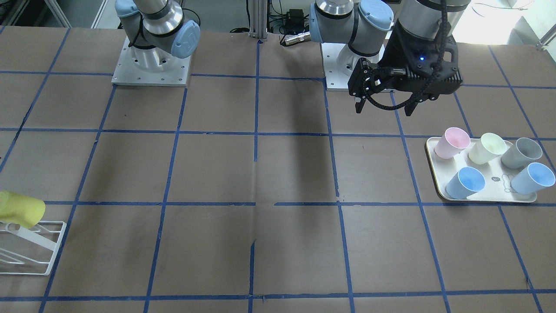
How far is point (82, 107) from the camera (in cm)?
98.8
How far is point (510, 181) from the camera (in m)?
0.917
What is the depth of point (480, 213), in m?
0.869
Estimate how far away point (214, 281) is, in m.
0.745
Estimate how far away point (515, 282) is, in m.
0.780
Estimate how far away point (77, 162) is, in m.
0.891
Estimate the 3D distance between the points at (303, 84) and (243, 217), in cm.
52.9
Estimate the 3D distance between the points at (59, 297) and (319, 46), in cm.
111.7
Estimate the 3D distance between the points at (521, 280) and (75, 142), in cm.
130.3
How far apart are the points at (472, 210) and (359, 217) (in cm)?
33.4
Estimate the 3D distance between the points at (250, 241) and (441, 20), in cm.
63.8
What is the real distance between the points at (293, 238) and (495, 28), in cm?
298.8
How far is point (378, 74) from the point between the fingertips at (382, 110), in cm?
9.4
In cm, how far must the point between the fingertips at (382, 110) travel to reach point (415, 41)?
17.2
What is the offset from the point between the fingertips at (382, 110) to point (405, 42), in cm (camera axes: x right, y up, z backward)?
-2.2, 6.4, 15.8
